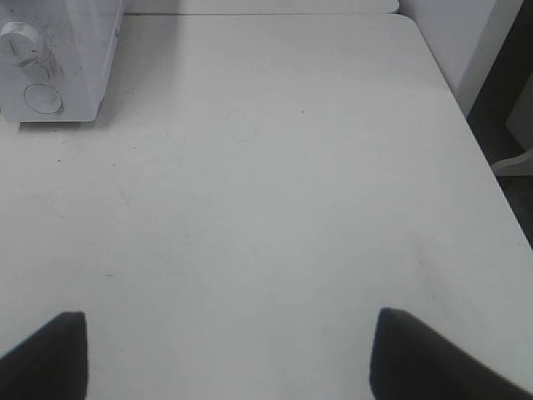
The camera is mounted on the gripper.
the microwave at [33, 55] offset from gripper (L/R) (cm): left by 16.4
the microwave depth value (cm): 43.3
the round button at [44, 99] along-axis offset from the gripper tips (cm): 39.5
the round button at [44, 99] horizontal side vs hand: left
